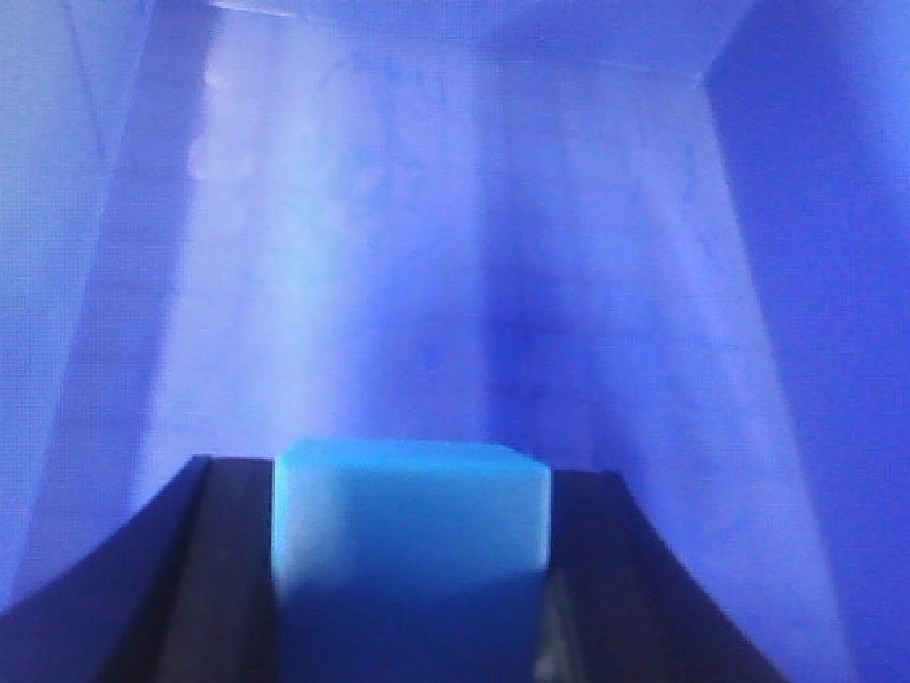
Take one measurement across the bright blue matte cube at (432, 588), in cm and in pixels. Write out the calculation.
Actual size ≈ 3.1 cm
Opposite edges: (276, 588), (541, 588)
Size in pixels = 541 − 276 = 265 px
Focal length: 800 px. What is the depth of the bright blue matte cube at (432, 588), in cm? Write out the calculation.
Depth = focal length × actual size / size in pixels = 800 × 3.1 / 265 = 9.4 cm
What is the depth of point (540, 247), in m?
0.39
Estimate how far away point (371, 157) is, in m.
0.40
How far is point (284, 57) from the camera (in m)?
0.42
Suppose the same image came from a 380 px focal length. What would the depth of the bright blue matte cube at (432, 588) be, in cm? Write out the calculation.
Depth = focal length × actual size / size in pixels = 380 × 3.1 / 265 = 4.4 cm
